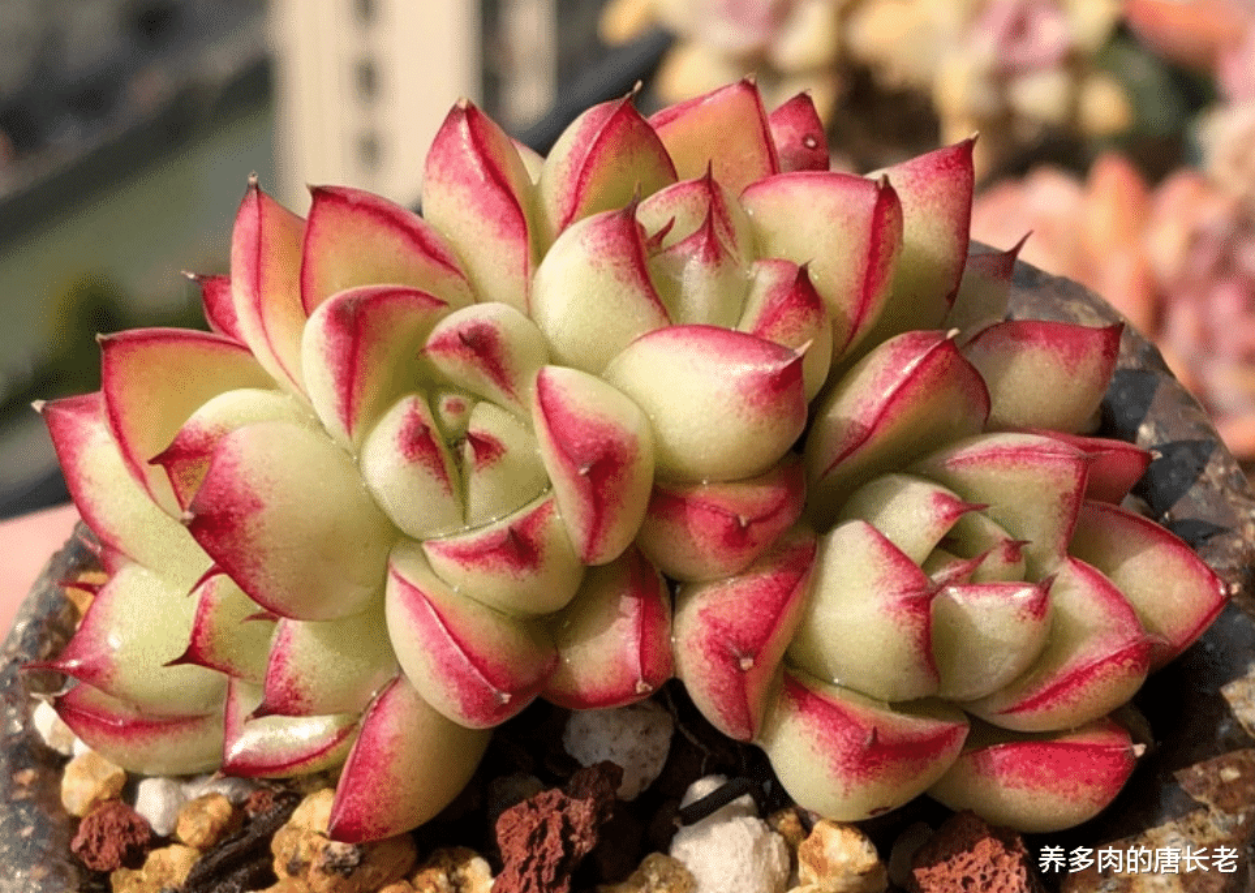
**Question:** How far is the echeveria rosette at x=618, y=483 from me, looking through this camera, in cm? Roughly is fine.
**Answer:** 14 cm

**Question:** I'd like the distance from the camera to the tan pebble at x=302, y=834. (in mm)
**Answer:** 156 mm

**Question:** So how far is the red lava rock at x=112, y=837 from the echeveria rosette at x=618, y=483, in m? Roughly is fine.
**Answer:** 0.05 m

